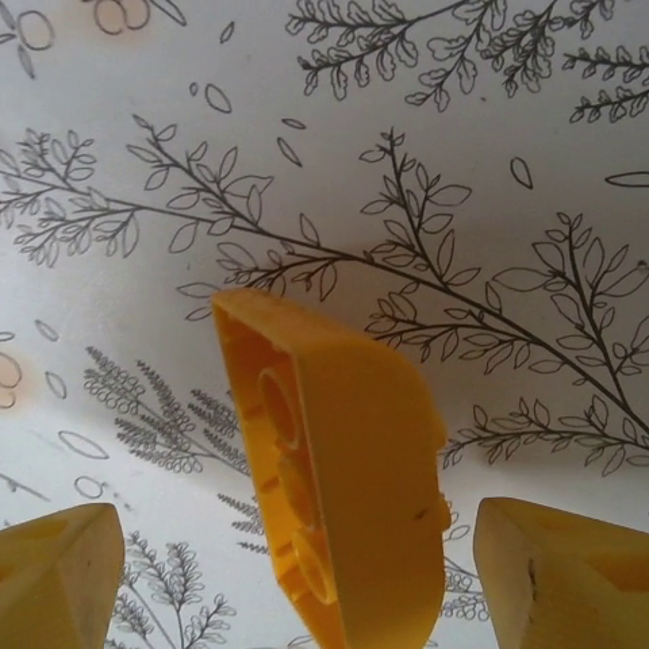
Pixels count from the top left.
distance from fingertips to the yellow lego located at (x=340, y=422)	1.4 in
